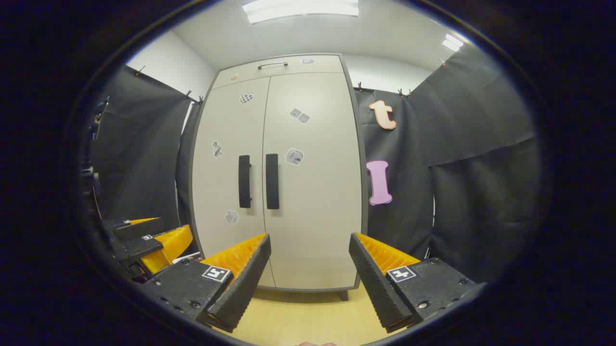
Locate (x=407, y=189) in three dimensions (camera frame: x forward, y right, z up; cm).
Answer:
(90.0, 67.2, -10.0)

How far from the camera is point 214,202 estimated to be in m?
0.387

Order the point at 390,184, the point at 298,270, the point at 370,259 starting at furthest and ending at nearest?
the point at 390,184, the point at 298,270, the point at 370,259

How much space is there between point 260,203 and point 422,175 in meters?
1.071

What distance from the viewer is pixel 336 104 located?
0.393 m

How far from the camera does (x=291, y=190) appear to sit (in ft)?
1.252

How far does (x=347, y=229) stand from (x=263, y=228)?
22.2 centimetres

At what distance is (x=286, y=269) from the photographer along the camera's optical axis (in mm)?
374

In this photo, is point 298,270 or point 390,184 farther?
point 390,184

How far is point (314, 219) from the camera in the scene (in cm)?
37.4

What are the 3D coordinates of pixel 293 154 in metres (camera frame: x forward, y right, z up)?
(0.387, -0.040, 0.063)

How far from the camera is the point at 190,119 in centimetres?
98.4

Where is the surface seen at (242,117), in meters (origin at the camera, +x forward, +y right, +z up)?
(0.403, -0.201, 0.203)

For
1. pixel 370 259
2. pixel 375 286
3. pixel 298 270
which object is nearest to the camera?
pixel 375 286

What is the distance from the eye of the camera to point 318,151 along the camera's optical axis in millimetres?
385

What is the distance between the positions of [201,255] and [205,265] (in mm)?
522

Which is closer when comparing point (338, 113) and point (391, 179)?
point (338, 113)

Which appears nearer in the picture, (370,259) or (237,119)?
(370,259)

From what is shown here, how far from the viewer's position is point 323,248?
370 millimetres

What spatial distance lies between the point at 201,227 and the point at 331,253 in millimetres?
409

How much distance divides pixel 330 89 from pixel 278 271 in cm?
64.4

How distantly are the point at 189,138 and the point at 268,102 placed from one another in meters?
1.041

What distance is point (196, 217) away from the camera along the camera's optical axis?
0.384 meters
